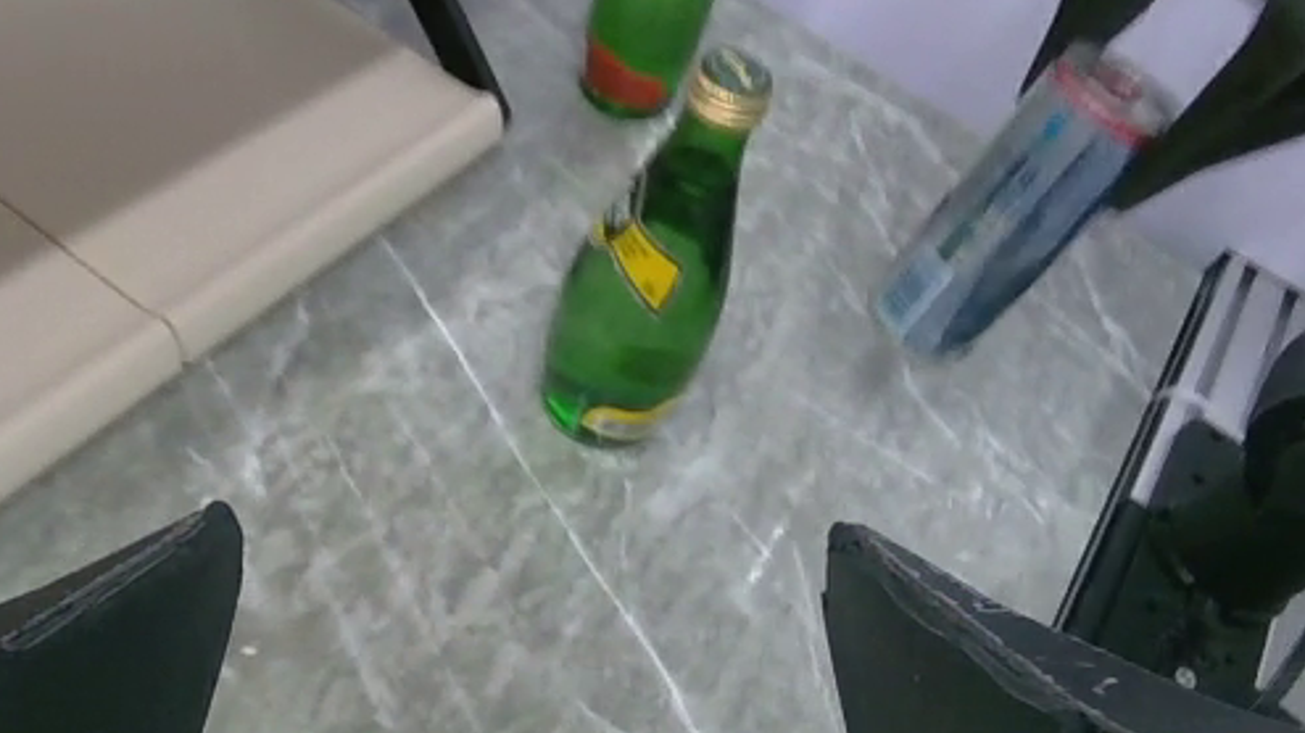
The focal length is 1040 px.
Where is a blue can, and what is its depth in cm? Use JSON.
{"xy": [1090, 112], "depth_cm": 36.8}
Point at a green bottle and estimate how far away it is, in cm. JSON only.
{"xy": [644, 288], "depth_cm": 39.3}
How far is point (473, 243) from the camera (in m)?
0.533
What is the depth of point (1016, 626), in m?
0.103
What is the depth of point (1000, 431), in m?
0.543
